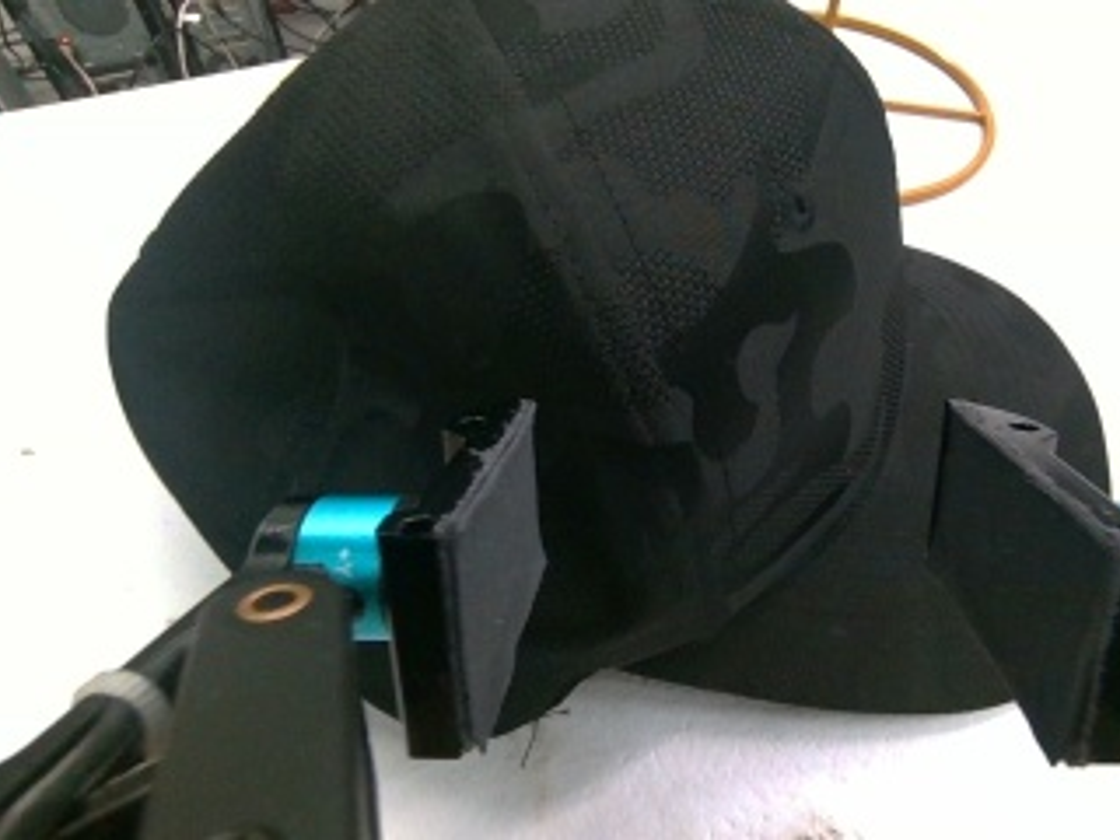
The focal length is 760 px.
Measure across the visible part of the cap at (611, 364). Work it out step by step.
Real size: about 26.3 cm
Edges: (113, 364), (1072, 364)
Apparent size = 1072 - 113 = 959 px
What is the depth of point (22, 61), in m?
1.333
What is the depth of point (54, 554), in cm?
19.8
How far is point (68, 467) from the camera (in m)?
0.214
